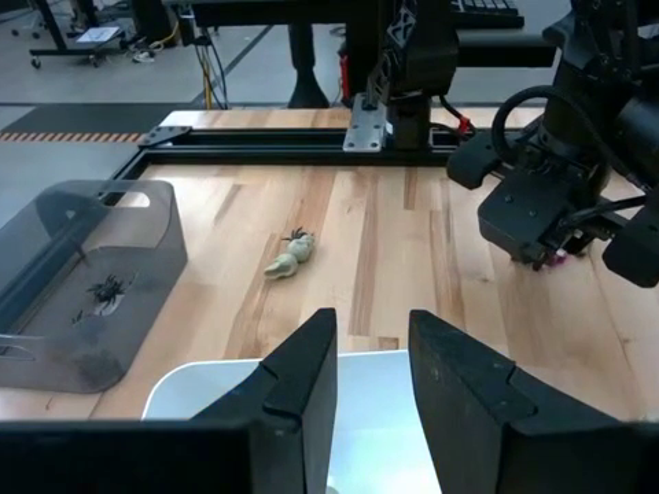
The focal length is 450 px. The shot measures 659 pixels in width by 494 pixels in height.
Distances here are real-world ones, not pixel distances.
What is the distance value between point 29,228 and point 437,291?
0.41 metres

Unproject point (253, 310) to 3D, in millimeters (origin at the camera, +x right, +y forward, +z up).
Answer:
(-69, 406, -58)

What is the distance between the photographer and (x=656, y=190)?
0.25m

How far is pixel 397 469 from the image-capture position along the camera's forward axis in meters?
0.28

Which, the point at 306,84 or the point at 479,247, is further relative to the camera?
the point at 306,84

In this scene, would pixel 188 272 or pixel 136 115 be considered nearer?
pixel 188 272

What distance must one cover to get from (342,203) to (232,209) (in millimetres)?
131

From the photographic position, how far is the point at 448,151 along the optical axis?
56.2 cm

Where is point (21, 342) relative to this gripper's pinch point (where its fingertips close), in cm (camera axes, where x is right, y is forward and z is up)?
(-22.1, 19.1, -4.5)

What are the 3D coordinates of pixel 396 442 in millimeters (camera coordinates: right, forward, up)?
(45, 298, -132)

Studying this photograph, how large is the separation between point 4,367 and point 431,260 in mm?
370

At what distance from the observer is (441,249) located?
451 mm

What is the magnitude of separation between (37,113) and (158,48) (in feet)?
4.27

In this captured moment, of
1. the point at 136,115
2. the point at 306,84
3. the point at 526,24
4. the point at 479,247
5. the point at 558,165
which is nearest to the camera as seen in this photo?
the point at 558,165

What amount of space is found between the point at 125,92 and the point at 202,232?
10.633 ft

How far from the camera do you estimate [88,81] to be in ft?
11.37

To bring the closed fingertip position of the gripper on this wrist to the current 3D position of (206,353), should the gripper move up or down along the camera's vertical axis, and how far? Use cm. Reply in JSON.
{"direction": "down", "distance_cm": 6.9}

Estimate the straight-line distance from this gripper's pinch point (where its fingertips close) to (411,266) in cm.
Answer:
33.3

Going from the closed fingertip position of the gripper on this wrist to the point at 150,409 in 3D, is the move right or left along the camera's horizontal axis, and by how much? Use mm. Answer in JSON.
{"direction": "left", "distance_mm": 111}

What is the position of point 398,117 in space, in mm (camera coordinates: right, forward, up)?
(86, 552, 161)

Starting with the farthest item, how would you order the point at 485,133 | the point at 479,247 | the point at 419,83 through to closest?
1. the point at 419,83
2. the point at 479,247
3. the point at 485,133

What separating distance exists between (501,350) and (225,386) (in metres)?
0.22

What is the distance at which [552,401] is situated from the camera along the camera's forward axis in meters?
0.06

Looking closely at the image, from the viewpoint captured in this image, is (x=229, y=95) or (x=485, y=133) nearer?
(x=485, y=133)

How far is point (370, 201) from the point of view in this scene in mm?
524

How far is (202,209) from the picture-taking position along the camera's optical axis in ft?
1.76

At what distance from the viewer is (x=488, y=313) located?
1.253ft
